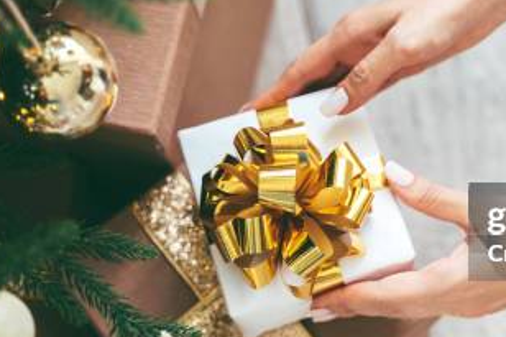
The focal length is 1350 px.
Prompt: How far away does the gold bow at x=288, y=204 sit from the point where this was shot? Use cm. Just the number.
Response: 80.6

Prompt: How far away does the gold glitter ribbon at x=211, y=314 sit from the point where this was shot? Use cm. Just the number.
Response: 86.8

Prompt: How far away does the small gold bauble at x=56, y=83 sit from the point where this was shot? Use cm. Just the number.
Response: 74.2

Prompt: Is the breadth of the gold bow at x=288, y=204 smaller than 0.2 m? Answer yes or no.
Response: yes

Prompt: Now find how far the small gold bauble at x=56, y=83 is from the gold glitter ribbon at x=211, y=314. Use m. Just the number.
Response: 0.205

